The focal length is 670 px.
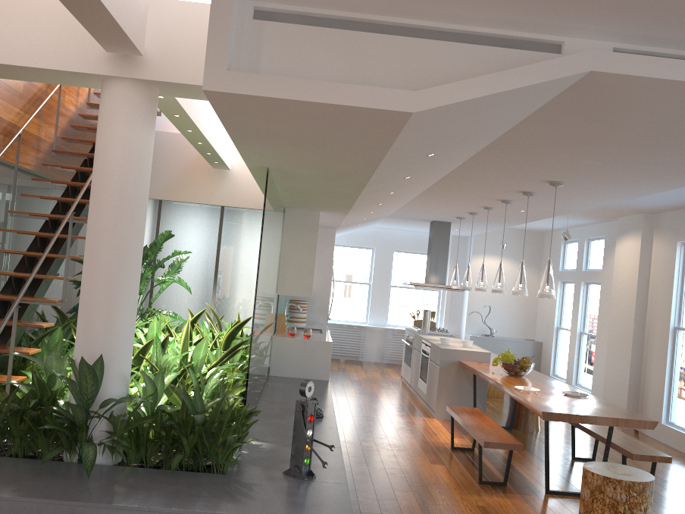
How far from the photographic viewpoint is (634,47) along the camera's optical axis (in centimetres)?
299

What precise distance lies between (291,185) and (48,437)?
2708mm

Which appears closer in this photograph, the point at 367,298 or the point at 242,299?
the point at 242,299

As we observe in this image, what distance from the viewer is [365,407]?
8145mm

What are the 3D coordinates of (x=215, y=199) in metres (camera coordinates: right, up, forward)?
(-1.53, 0.70, 8.13)

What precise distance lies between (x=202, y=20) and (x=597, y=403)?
4.26 meters

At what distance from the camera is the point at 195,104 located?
553 centimetres

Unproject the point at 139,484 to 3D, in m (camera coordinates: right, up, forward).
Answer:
(-1.07, -1.19, 3.53)

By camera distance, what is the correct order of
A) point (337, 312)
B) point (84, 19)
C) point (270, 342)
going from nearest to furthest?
point (84, 19)
point (270, 342)
point (337, 312)

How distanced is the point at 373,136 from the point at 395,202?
428 cm

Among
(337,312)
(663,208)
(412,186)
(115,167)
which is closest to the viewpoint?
(115,167)

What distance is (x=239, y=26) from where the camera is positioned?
2909 millimetres

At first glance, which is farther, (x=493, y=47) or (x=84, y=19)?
(x=84, y=19)

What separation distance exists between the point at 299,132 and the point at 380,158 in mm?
673

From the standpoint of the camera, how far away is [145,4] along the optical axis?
3816mm

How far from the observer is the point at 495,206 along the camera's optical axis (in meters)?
7.75

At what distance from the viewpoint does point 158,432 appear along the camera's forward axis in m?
3.86

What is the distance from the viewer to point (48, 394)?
152 inches

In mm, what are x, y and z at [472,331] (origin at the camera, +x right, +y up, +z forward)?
(2374, -1364, 12260)

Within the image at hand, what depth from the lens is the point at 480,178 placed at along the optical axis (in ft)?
19.3

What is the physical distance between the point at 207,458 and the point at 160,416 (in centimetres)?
43

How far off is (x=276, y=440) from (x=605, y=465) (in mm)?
2342

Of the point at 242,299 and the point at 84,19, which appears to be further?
the point at 242,299
